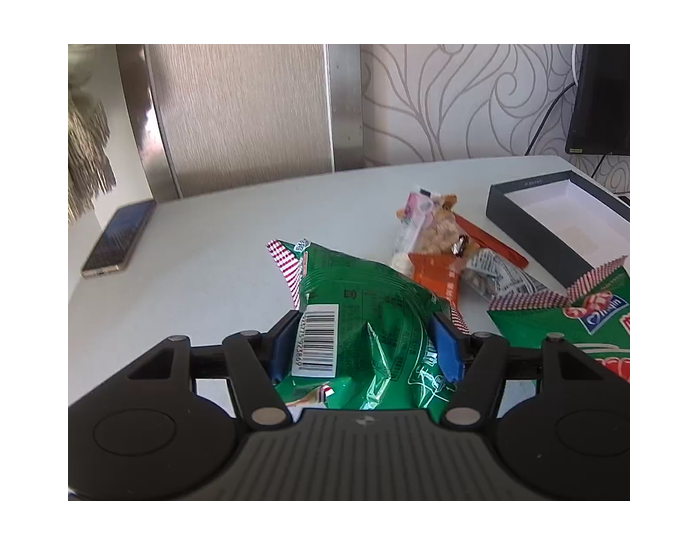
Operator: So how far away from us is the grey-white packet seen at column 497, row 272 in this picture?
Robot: 24.6 cm
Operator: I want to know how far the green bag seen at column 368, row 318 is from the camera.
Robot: 13.1 cm
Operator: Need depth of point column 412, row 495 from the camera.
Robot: 4.3 cm
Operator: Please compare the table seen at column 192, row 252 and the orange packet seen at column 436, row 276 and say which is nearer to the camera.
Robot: the orange packet
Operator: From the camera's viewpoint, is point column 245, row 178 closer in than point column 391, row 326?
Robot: nope
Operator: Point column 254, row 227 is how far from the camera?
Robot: 38.5 cm
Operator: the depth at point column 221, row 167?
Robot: 51.1 cm
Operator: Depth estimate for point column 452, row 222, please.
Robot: 30.9 cm
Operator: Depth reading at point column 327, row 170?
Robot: 54.6 cm
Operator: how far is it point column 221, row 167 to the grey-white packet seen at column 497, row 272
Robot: 46.4 cm
